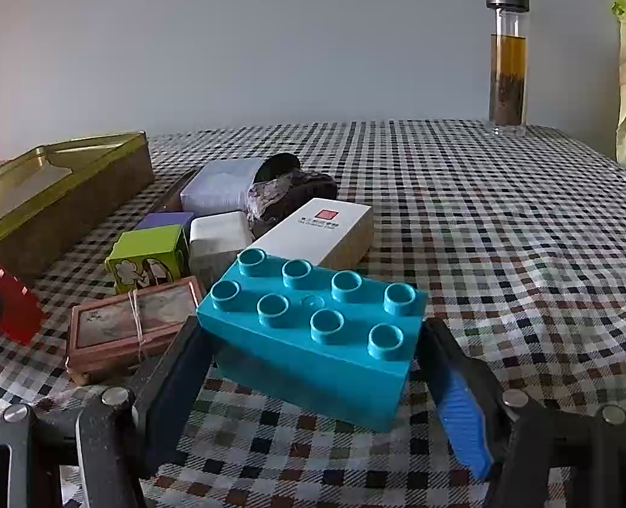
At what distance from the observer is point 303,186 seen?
0.24 meters

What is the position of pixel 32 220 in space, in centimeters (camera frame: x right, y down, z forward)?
(-19.6, -1.9, 20.1)

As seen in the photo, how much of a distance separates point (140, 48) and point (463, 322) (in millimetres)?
603

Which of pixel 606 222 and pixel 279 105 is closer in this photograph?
pixel 606 222

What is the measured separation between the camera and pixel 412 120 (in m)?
0.52

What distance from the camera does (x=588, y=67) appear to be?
0.42 meters

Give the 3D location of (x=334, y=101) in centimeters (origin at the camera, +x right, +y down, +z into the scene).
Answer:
(3.2, -22.6, 51.4)

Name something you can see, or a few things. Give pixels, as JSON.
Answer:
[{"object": "glass bottle", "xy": [508, 53]}]

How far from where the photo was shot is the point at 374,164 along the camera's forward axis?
0.35m

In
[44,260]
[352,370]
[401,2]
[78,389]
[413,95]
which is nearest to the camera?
[352,370]

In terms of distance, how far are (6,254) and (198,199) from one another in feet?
0.48

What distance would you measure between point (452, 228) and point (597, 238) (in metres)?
0.11

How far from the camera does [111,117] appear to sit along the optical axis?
551mm

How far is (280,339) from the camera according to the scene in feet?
0.31

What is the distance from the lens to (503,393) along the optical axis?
0.08 meters

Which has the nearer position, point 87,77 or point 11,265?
point 11,265

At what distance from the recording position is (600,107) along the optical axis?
0.46 meters

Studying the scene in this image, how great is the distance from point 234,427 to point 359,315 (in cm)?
6.7
